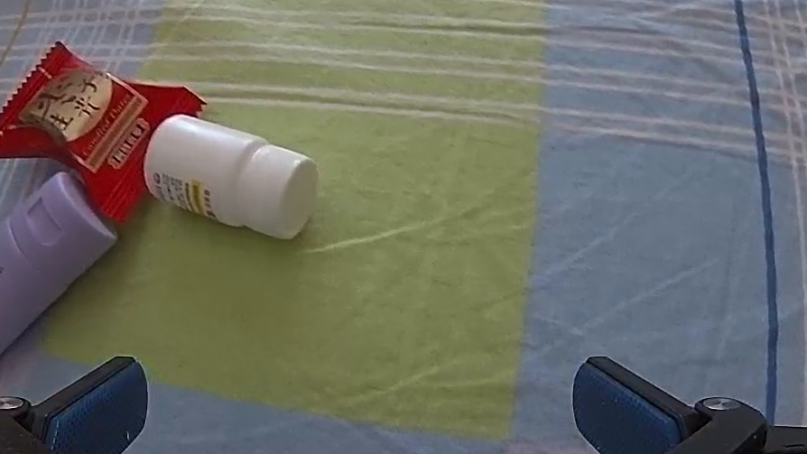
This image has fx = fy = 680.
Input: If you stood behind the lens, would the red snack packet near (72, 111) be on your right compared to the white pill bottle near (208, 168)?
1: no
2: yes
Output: 1
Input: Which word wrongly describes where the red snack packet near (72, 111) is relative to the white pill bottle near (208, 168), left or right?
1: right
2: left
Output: 1
